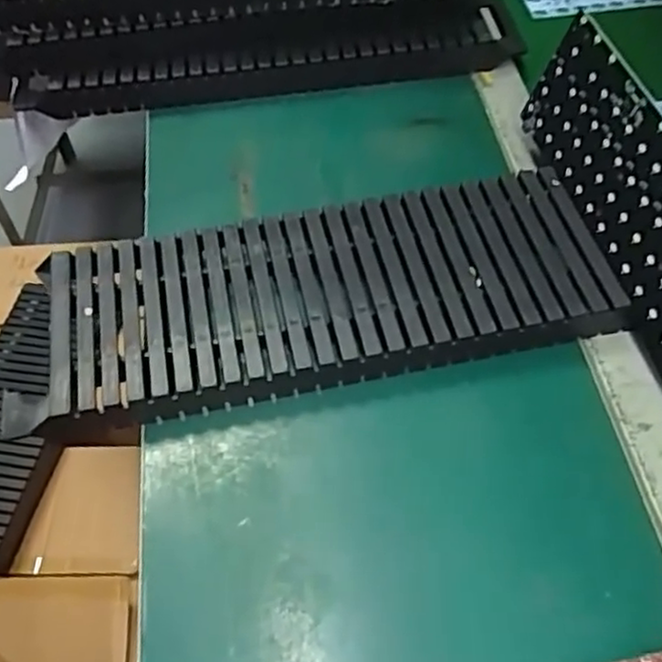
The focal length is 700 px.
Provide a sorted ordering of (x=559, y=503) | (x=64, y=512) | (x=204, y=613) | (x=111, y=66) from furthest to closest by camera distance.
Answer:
1. (x=64, y=512)
2. (x=111, y=66)
3. (x=559, y=503)
4. (x=204, y=613)

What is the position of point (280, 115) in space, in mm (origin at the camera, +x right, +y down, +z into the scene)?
(-46, -195, 632)

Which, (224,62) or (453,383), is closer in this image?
(453,383)

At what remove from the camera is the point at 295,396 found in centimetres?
46.6

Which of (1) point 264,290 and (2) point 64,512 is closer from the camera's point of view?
(1) point 264,290

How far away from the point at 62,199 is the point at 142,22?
3.429 feet

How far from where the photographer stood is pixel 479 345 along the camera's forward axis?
18.36 inches

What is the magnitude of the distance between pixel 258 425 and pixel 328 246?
138mm

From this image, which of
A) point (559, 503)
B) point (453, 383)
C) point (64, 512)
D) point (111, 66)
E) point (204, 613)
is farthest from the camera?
point (64, 512)

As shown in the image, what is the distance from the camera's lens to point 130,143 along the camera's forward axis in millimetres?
1693

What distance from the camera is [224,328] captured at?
0.452 m

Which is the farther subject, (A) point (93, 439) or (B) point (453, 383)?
(A) point (93, 439)

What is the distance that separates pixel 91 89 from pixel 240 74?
132 mm

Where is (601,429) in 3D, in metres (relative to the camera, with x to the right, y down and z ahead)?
(0.172, 0.063, 0.448)

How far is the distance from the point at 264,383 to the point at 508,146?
0.316 metres

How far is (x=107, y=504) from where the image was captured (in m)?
0.933

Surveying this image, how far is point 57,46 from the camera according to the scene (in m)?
0.603

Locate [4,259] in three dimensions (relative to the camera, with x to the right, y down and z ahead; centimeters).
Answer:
(-57.0, -12.4, 120.1)

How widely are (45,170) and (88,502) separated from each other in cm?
93.0

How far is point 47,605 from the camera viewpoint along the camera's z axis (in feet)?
2.716

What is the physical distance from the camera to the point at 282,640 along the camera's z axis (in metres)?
0.380

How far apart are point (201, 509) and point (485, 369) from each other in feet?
0.685

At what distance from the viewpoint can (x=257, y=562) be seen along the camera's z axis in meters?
0.405
